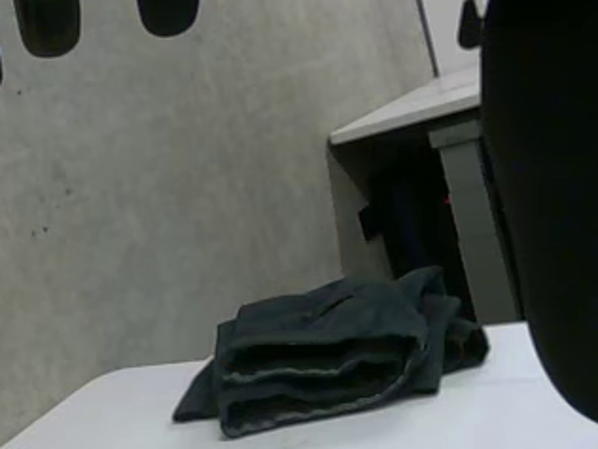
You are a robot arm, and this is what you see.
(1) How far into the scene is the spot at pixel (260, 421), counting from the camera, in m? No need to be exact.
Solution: 0.65m from the camera.
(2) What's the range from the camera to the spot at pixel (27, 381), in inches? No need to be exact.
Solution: Close to 34in.
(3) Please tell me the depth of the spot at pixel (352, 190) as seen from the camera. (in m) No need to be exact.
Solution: It's roughly 1.93m from the lens.
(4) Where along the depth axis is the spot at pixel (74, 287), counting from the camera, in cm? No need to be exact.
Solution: Maybe 97cm.
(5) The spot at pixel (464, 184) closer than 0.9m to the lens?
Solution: No.
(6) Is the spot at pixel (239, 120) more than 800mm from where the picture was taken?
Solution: Yes.
